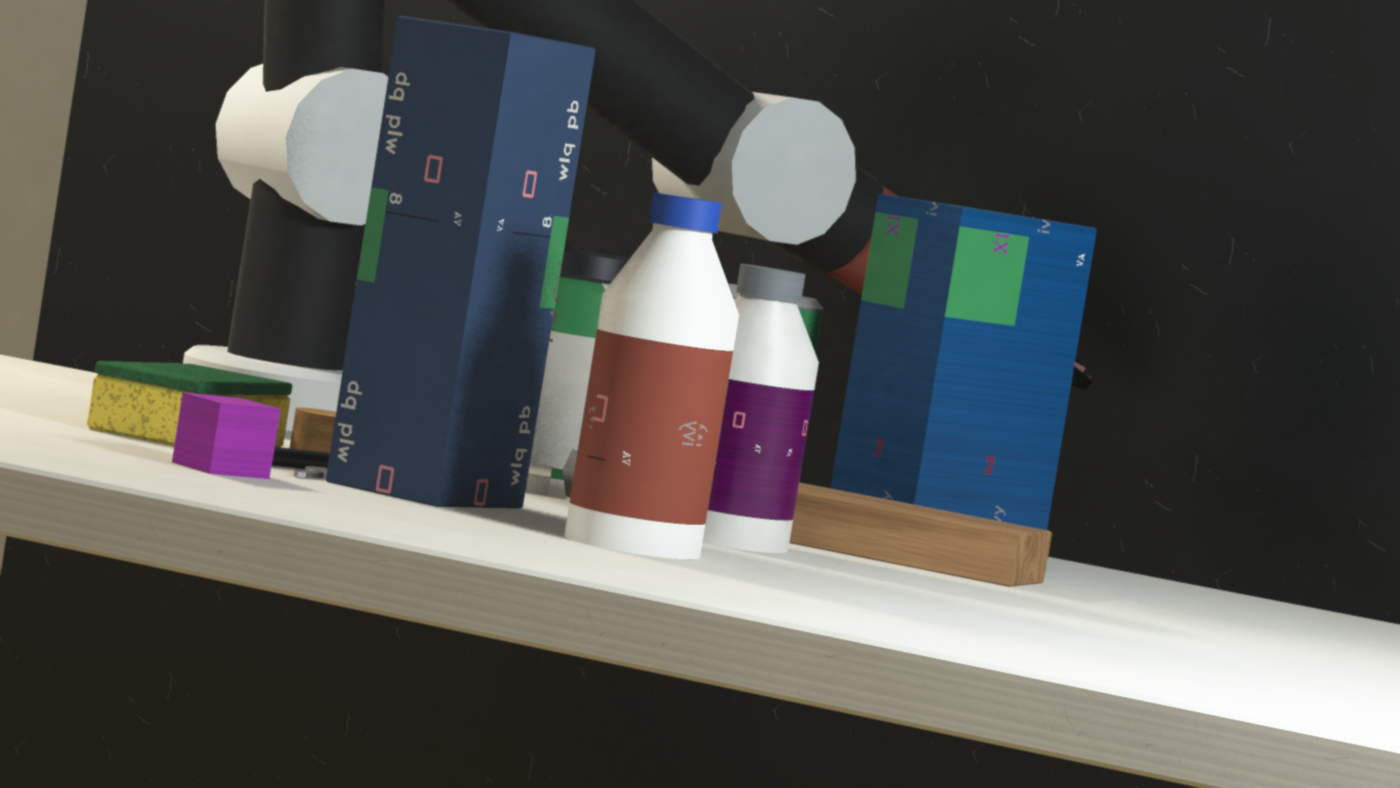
Q1. Give me the depth of the bottle at column 656, row 391. No need to be exact.
A1. around 1.8 meters

Q2. The point at column 1328, row 747 is how far from the camera? No need to be exact.
A2. around 1.5 meters

Q3. From the camera, how far is the block at column 919, row 537? No need to be exact.
A3. around 1.9 meters

Q4. Taking depth into account, what's the distance between the bottle at column 656, row 391 and the block at column 919, row 537? No need to be exact.
A4. around 0.2 meters

Q5. Depth estimate for the point at column 1102, row 276, please. No need to be exact.
A5. around 2.4 meters

Q6. Is the point at column 352, row 195 in front of the point at column 632, row 519, as seen from the camera? Reply YES or NO.
A6. NO

